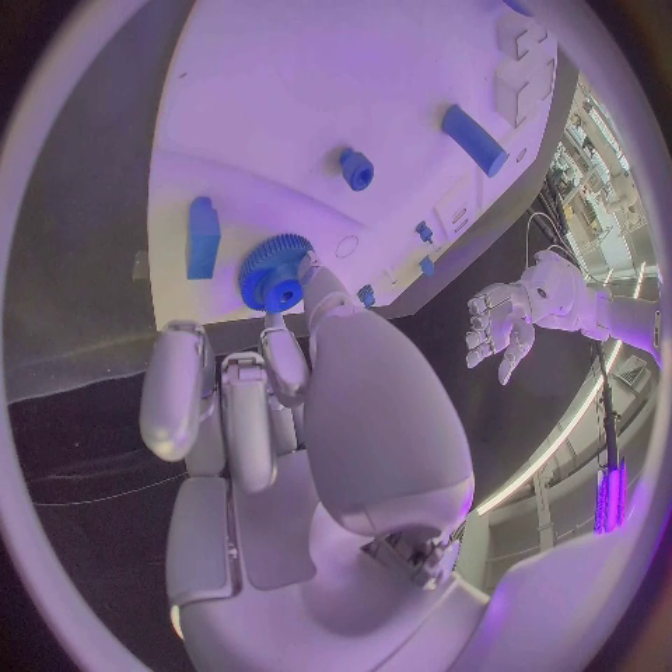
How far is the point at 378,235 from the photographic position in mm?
168

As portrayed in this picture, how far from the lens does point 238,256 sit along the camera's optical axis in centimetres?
10.8

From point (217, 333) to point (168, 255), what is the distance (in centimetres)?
9.3

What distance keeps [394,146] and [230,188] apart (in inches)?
3.43

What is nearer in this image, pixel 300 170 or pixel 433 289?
pixel 300 170

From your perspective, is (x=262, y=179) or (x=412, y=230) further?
(x=412, y=230)

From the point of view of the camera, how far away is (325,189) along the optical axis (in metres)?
0.088

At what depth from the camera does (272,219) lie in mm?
99

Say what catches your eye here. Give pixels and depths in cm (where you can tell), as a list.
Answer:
- gear (273, 275): 11.7 cm
- board (350, 84)

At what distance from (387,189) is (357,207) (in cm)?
2.4

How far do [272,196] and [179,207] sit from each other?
4.7cm

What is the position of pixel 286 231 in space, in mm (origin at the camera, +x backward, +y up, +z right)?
(-112, 53, -27)

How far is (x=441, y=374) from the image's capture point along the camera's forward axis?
877 mm

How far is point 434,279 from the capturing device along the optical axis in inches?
17.06

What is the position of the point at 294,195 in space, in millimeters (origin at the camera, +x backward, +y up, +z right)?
(-94, 62, -19)

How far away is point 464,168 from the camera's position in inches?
5.05

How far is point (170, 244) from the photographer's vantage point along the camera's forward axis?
0.073 metres

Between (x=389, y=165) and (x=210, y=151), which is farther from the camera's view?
(x=389, y=165)
